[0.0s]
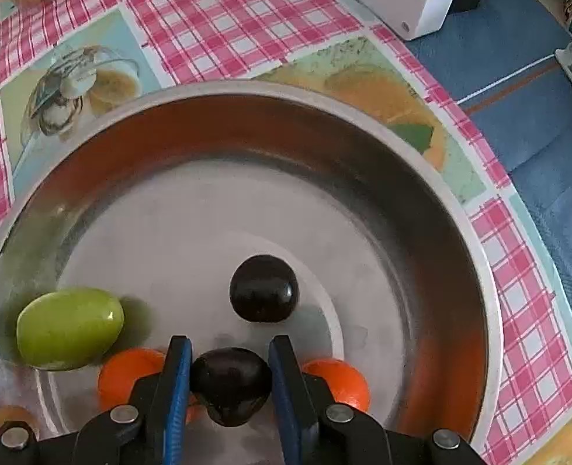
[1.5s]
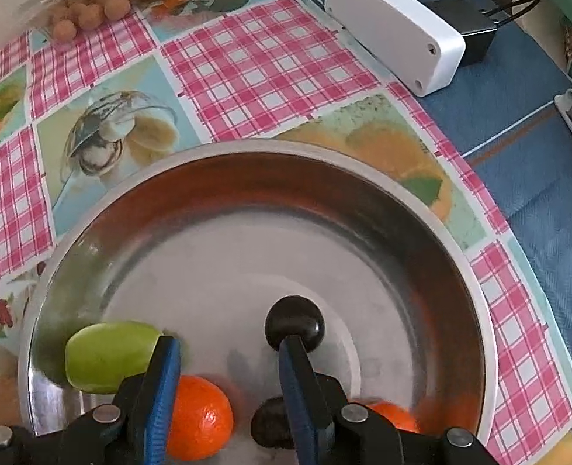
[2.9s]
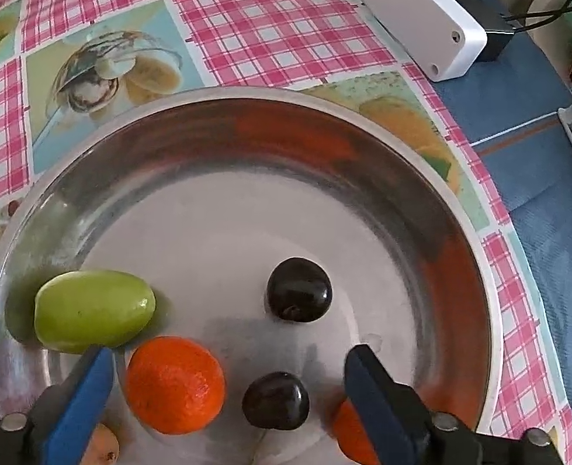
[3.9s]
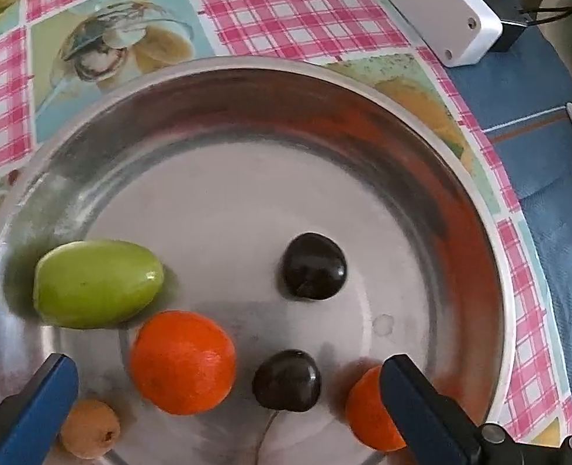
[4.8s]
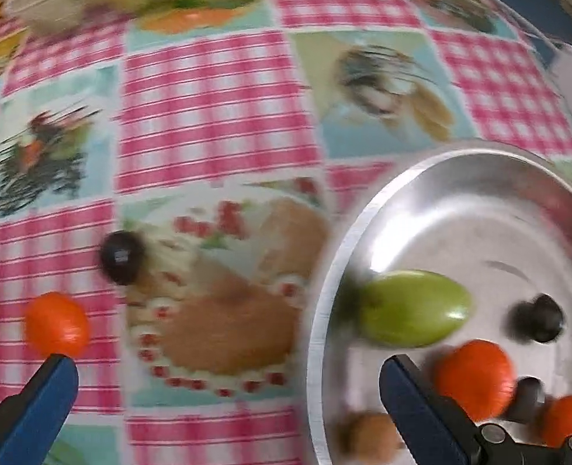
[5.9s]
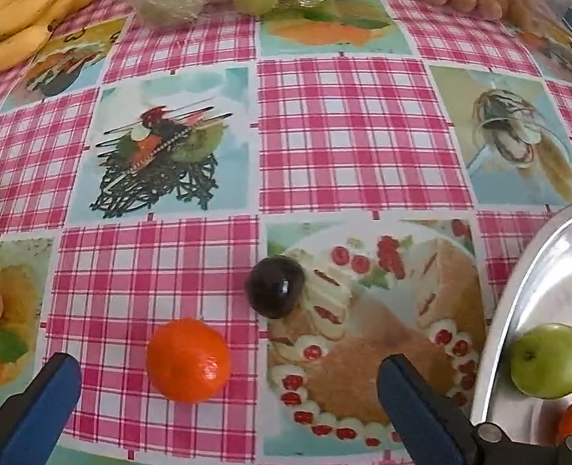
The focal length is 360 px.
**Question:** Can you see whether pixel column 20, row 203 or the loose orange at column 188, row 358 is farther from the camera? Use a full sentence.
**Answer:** Ranking pixel column 20, row 203 and the loose orange at column 188, row 358 by depth, the farther comes out as pixel column 20, row 203.

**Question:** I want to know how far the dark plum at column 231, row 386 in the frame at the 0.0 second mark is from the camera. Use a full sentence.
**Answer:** Measured from the camera, the dark plum at column 231, row 386 in the frame at the 0.0 second mark is 10.6 centimetres away.

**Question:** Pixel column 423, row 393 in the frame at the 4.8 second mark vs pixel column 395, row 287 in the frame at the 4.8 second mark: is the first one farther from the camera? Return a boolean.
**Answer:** False

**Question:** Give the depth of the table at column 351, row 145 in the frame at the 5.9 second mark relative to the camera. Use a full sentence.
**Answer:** The range from the camera to the table at column 351, row 145 in the frame at the 5.9 second mark is 20.4 centimetres.

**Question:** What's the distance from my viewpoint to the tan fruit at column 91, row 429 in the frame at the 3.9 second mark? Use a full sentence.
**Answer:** The tan fruit at column 91, row 429 in the frame at the 3.9 second mark has a depth from the camera of 11.2 centimetres.

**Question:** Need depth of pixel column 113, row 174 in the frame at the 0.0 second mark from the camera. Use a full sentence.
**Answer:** From where the picture was taken, pixel column 113, row 174 in the frame at the 0.0 second mark is about 15.7 centimetres away.

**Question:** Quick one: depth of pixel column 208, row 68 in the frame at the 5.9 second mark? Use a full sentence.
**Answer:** The estimated depth of pixel column 208, row 68 in the frame at the 5.9 second mark from the camera is 23.5 centimetres.

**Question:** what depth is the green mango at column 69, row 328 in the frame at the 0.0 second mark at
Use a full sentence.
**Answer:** The range from the camera to the green mango at column 69, row 328 in the frame at the 0.0 second mark is 12.2 centimetres.

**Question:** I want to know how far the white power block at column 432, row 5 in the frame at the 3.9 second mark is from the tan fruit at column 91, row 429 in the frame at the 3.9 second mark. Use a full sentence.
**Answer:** The distance from the white power block at column 432, row 5 in the frame at the 3.9 second mark to the tan fruit at column 91, row 429 in the frame at the 3.9 second mark is 30.1 centimetres.

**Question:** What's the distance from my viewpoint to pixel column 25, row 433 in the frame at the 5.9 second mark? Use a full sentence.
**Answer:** From the lens, pixel column 25, row 433 in the frame at the 5.9 second mark is about 5.8 centimetres away.

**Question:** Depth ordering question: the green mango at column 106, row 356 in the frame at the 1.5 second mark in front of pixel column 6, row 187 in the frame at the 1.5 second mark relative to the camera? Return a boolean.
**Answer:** True

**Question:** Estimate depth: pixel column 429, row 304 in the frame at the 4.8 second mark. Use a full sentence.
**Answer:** Seen from the camera, pixel column 429, row 304 in the frame at the 4.8 second mark lies at a depth of 14.6 centimetres.

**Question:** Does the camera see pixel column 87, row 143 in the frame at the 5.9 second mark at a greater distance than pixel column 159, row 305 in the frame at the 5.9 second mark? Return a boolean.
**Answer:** True

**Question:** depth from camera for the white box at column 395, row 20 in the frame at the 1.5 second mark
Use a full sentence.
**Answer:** The camera is separated from the white box at column 395, row 20 in the frame at the 1.5 second mark by 19.7 centimetres.

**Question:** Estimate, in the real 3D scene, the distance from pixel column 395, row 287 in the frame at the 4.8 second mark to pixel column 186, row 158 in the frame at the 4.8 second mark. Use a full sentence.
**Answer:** The distance from pixel column 395, row 287 in the frame at the 4.8 second mark to pixel column 186, row 158 in the frame at the 4.8 second mark is 13.6 centimetres.

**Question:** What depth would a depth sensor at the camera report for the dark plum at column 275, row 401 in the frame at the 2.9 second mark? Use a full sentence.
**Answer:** The distance from the camera to the dark plum at column 275, row 401 in the frame at the 2.9 second mark is 12.9 centimetres.

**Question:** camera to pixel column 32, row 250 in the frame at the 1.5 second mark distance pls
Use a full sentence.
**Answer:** The camera sees pixel column 32, row 250 in the frame at the 1.5 second mark at a depth of 19.5 centimetres.

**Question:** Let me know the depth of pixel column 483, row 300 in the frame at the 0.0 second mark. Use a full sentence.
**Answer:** The camera sees pixel column 483, row 300 in the frame at the 0.0 second mark at a depth of 11.9 centimetres.

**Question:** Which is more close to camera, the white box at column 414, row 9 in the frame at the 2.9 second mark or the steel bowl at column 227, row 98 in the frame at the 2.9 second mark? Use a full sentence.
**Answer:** Of the two, the white box at column 414, row 9 in the frame at the 2.9 second mark and the steel bowl at column 227, row 98 in the frame at the 2.9 second mark, the one nearest the camera is the steel bowl.

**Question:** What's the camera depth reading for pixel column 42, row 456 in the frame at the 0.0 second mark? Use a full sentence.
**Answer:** Along the camera's viewing axis, pixel column 42, row 456 in the frame at the 0.0 second mark is 5.5 centimetres out.

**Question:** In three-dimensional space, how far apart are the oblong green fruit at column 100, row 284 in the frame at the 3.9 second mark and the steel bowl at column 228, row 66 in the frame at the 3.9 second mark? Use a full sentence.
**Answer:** The distance from the oblong green fruit at column 100, row 284 in the frame at the 3.9 second mark to the steel bowl at column 228, row 66 in the frame at the 3.9 second mark is 10.7 centimetres.

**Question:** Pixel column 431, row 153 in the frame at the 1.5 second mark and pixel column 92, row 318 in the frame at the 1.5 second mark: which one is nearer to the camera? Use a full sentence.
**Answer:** Measured from the camera, the closer of pixel column 431, row 153 in the frame at the 1.5 second mark and pixel column 92, row 318 in the frame at the 1.5 second mark is pixel column 92, row 318 in the frame at the 1.5 second mark.

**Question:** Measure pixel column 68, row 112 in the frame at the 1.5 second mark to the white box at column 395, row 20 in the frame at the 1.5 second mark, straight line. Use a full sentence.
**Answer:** Measured in 3D, the distance from pixel column 68, row 112 in the frame at the 1.5 second mark to the white box at column 395, row 20 in the frame at the 1.5 second mark is 24.8 centimetres.

